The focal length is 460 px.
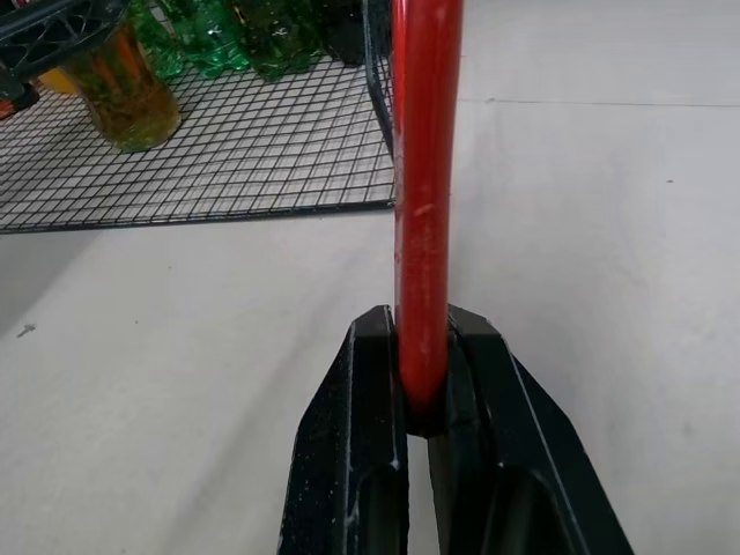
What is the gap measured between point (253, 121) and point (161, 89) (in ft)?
0.209

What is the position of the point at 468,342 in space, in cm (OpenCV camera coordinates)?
(1.7, 1.0, 7.2)

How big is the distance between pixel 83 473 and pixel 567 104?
0.278m

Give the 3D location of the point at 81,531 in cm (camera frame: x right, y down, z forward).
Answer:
(-9.3, 8.4, 14.8)

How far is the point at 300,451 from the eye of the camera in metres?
0.061

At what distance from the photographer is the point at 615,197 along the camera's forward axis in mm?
193

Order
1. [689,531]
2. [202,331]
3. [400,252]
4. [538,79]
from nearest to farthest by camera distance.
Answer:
[400,252] < [689,531] < [202,331] < [538,79]

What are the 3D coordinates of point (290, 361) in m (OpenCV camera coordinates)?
(-0.028, 0.032, 0.174)

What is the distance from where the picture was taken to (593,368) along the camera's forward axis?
0.147 meters

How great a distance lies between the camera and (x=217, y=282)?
21.3cm

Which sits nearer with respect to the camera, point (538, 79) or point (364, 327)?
point (364, 327)

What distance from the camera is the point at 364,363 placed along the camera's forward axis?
0.068 meters

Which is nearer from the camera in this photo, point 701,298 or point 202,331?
point 701,298

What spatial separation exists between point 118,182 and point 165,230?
0.082 meters

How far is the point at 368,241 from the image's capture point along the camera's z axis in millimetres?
208

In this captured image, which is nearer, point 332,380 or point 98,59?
point 332,380

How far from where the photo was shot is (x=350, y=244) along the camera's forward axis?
209 millimetres

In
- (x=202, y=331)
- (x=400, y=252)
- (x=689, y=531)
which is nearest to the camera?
(x=400, y=252)

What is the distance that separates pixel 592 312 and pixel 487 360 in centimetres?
11.0

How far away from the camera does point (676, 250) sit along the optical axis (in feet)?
0.555

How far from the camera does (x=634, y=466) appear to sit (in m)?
0.125

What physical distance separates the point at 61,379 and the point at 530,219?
214mm

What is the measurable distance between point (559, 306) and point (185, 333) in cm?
15.2
